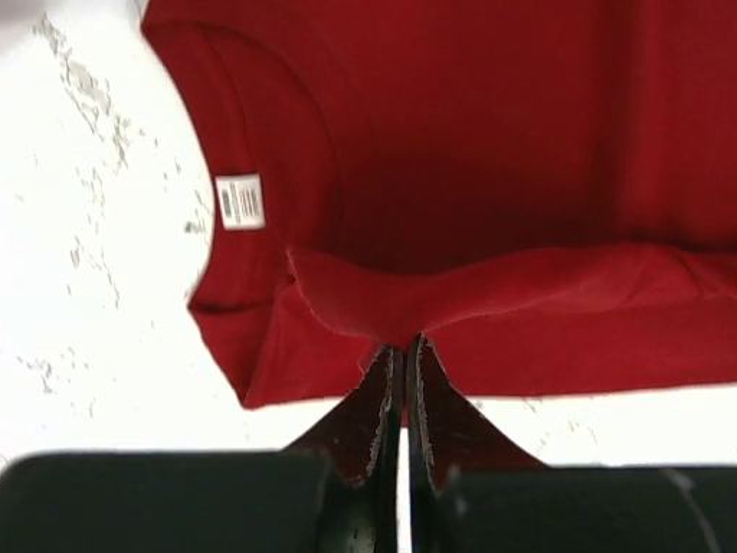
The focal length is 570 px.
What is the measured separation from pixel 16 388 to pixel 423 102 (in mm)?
306

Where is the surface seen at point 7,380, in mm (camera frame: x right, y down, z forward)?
(-222, 65, 364)

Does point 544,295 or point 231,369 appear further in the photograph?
point 231,369

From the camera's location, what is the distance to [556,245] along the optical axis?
0.283 metres

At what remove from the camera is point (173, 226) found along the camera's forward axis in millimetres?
305

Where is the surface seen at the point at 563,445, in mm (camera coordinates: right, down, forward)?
(123, 107, 346)

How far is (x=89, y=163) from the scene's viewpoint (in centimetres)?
29.5

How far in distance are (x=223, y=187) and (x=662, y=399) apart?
27.7cm

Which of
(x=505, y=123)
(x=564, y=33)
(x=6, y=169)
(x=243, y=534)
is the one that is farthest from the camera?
(x=6, y=169)

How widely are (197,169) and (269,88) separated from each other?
0.058m

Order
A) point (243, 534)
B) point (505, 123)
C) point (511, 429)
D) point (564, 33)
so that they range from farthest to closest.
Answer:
1. point (511, 429)
2. point (505, 123)
3. point (564, 33)
4. point (243, 534)

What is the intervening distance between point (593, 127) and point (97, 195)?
25.1 centimetres

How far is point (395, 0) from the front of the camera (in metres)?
0.242

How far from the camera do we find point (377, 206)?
28.6 centimetres

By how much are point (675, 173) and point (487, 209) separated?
0.302 feet

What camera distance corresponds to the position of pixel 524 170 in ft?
0.884

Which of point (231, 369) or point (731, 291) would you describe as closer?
point (731, 291)

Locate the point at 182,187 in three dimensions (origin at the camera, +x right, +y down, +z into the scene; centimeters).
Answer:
(-9.5, -4.5, 29.5)

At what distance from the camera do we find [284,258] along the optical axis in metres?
0.302

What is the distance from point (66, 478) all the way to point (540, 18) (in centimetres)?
25.6

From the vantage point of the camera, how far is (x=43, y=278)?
1.076ft

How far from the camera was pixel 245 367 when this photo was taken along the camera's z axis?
1.084 feet

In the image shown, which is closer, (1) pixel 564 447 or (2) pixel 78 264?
(2) pixel 78 264
